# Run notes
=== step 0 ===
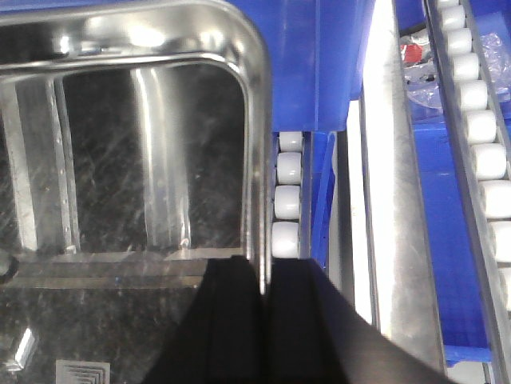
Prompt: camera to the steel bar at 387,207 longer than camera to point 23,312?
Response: Yes

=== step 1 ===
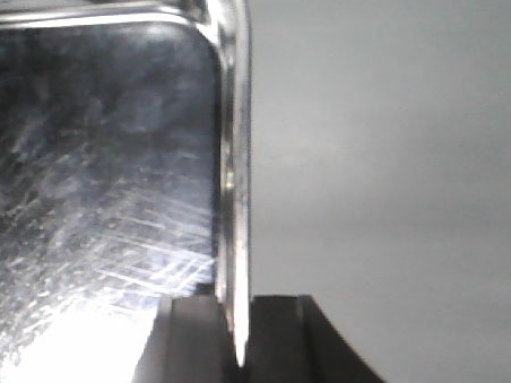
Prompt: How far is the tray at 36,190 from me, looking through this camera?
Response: Approx. 15.7 cm

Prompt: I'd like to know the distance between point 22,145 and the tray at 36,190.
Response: Approx. 1.5 cm

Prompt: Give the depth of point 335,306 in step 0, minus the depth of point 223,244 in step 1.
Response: -5.8 cm

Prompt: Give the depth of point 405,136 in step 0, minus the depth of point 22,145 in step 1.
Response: 15.0 cm

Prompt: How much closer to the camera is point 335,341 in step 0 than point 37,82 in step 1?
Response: 8.6 cm

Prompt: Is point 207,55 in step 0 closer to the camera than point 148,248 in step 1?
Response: No

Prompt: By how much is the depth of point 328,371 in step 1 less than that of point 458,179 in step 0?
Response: 25.9 cm

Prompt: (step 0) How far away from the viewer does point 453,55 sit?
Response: Approx. 39.5 cm

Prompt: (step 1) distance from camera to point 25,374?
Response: Approx. 14.6 cm

